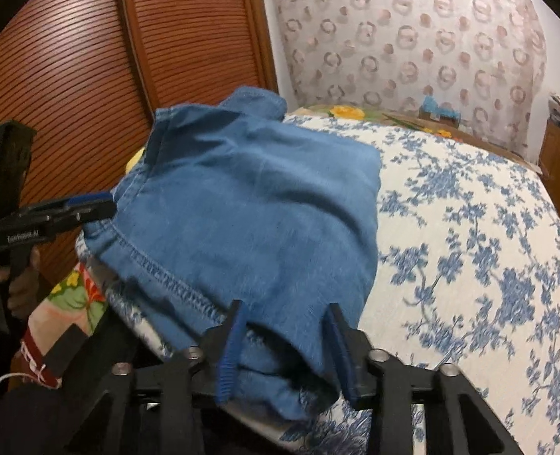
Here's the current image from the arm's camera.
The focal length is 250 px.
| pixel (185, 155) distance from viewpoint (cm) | 28.4 |
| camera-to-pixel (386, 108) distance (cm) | 177.1 |
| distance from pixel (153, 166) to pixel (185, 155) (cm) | 4.6 |
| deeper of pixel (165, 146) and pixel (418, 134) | pixel (418, 134) |
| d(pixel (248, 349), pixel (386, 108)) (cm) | 217.8 |
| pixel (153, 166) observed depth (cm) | 28.2 |
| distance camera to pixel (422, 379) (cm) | 6.0 |
